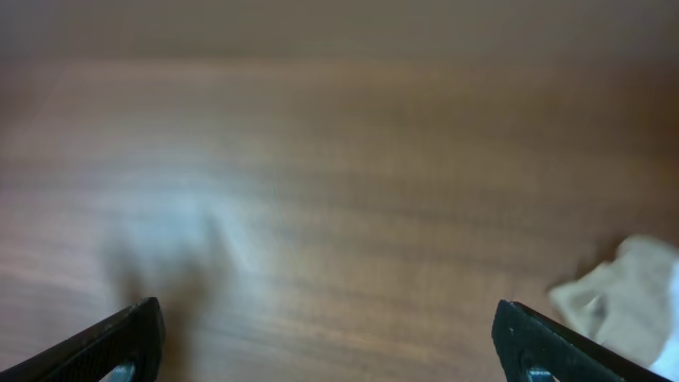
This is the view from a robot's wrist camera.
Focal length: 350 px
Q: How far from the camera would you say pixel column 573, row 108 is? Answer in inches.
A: I'd say 17.0 inches.
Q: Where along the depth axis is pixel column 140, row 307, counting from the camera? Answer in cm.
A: Somewhere near 8.4 centimetres.
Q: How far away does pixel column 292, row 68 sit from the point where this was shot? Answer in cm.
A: Roughly 54.0 centimetres from the viewpoint.
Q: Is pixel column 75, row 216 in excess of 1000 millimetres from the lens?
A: no
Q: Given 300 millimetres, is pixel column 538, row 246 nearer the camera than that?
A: no
